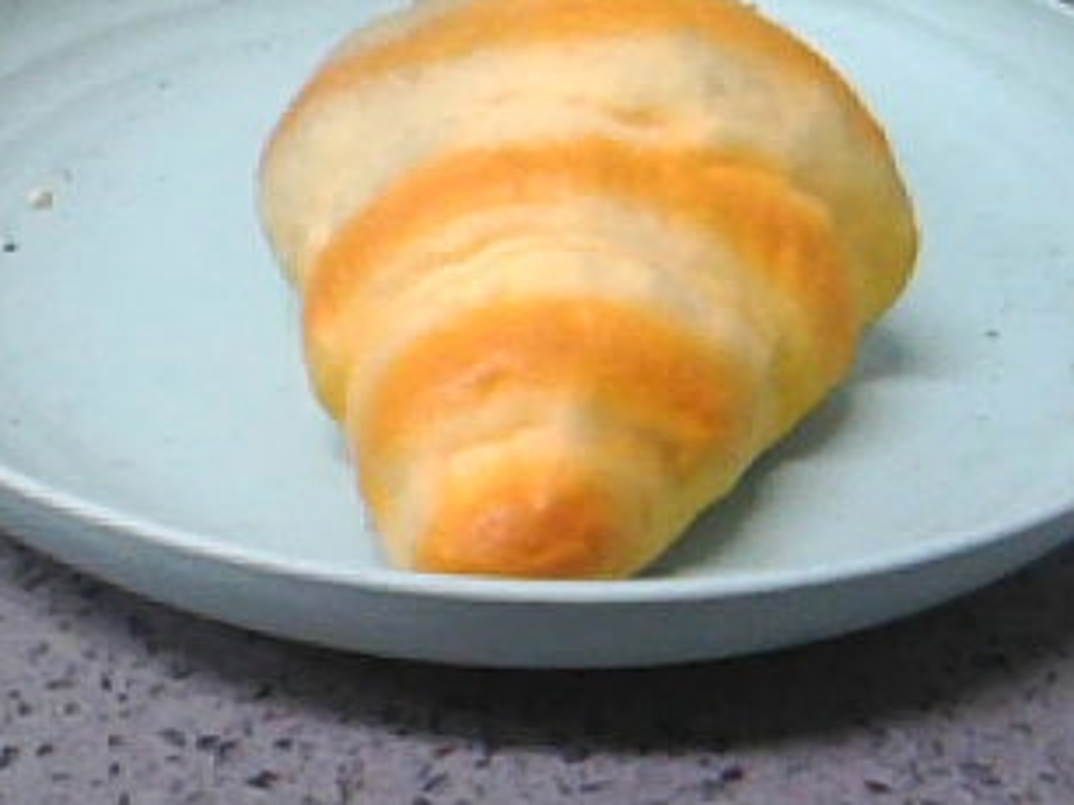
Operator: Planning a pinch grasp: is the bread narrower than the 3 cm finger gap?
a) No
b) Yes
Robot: a
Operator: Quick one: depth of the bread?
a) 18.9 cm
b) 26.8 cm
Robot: a
